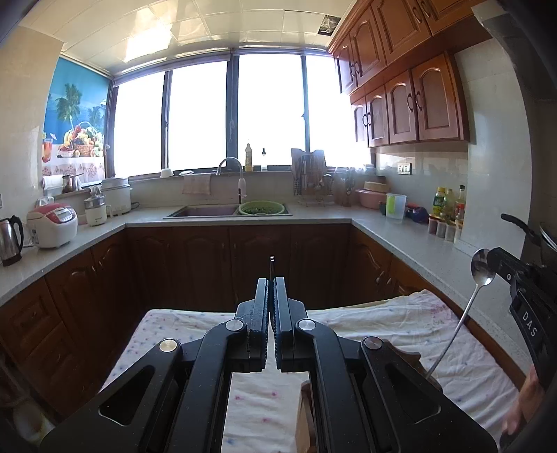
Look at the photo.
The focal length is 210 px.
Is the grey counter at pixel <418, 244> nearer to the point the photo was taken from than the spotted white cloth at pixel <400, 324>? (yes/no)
No.

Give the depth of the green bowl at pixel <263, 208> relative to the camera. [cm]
It's 139.9 centimeters away.

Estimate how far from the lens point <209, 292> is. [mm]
Looks like 1301 millimeters.

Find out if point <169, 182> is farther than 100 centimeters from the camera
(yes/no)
Yes.

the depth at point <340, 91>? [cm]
Approximately 145.7 centimeters.

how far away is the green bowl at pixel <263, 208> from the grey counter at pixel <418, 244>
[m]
0.953 meters or so.

